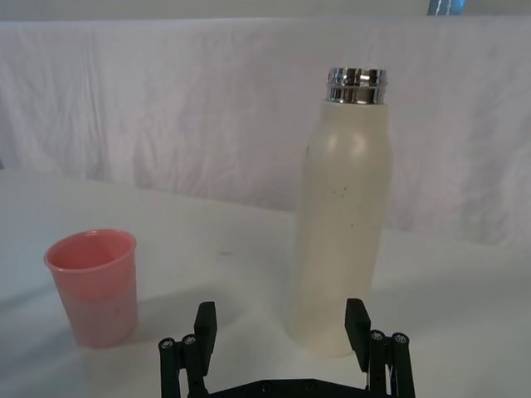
### Give an estimate of the overall length of the cup lid. [cm] Roughly is fine. Spell it out.
ten centimetres

### From where this photo was taken, how far away is the cup lid? [cm] Roughly is fine. Spell it out.
twenty-four centimetres

